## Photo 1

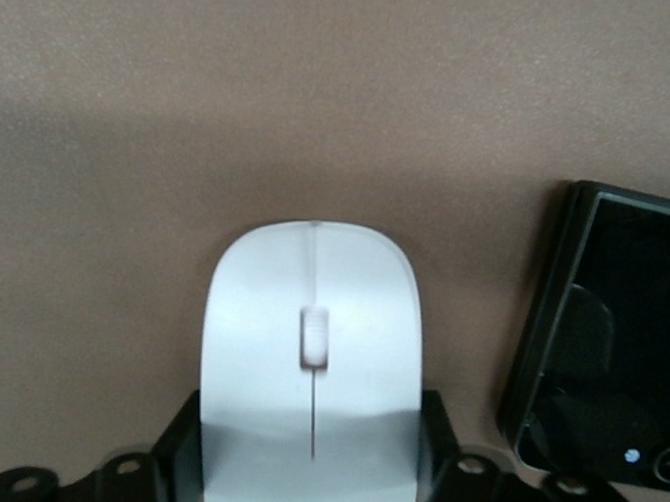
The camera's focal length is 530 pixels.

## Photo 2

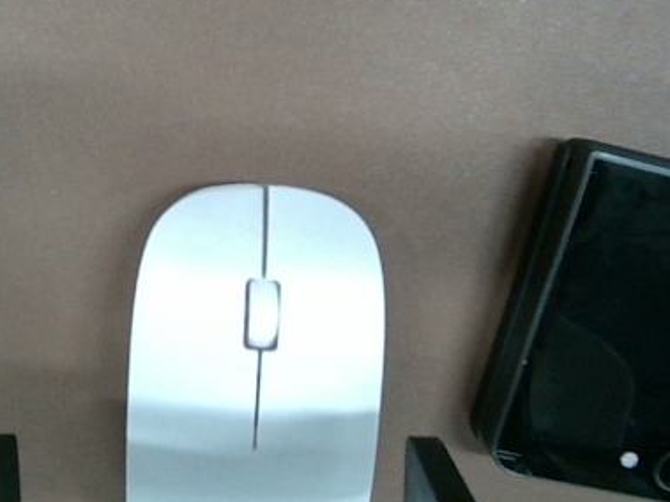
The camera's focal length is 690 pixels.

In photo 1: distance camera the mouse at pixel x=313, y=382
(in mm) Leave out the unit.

135

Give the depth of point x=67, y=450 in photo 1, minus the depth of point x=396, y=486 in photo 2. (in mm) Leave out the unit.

-31

